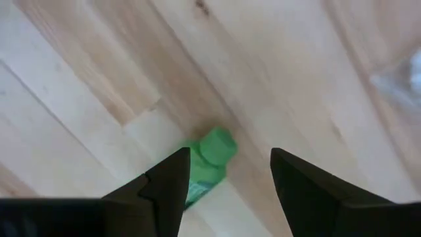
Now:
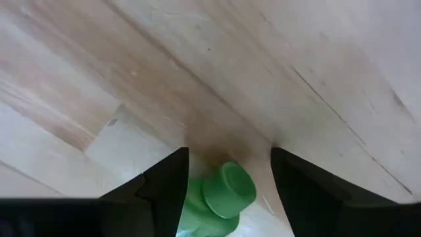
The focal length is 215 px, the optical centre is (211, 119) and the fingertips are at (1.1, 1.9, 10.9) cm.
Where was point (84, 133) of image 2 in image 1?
[129, 113]
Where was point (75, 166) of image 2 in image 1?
[114, 136]
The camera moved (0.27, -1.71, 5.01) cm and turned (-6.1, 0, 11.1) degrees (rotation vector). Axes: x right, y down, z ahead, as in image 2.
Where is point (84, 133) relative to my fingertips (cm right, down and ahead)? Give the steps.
Match in image 1: (129, 113)
Lens distortion: small
Corrected for the turn = (129, 113) rotated by (6.1, 0, -11.1) degrees = (127, 106)
Disparity in x = 127 − 84 = 43 px
Pixels from centre = 127 − 211 = -84 px
Depth = (focal length × move right − pixels from centre × move ahead) / disparity = (215 × 0.27 − (-84) × 5.01) / 43 = (58.05 − (-420.84)) / 43 = 478.89 / 43 = 11.1 cm
Right of the camera = (x − centre x) × depth / focal length = (84 − 211) × 11.1 / 215 = -6.6 cm
Down from the camera = (y − centre y) × depth / focal length = (133 − 119) × 11.1 / 215 = 0.7 cm
From the fingertips = (right, down, depth) − fingertips = (-6.6, 0.7, 11.1) − (1.1, 1.9, 10.9) = (-7.7, -1.2, 0.2) cm
Between the fingers? no
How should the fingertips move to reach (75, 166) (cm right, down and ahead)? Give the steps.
Match in image 1: (114, 136)
Lens distortion: small
Corrected for the turn = (114, 136) rotated by (6.1, 0, -11.1) degrees = (118, 131)
Disparity in x = 118 − 75 = 43 px
Pixels from centre = 118 − 211 = -93 px
Depth = (focal length × move right − pixels from centre × move ahead) / disparity = (215 × 0.27 − (-93) × 5.01) / 43 = (58.05 − (-465.93)) / 43 = 523.98 / 43 = 12.2 cm
Right of the camera = (x − centre x) × depth / focal length = (75 − 211) × 12.2 / 215 = -7.7 cm
Down from the camera = (y − centre y) × depth / focal length = (166 − 119) × 12.2 / 215 = 2.7 cm
From the fingertips = (right, down, depth) − fingertips = (-7.7, 2.7, 12.2) − (1.1, 1.9, 10.9) = (-8.8, 0.8, 1.3) cm
Between the fingers? no
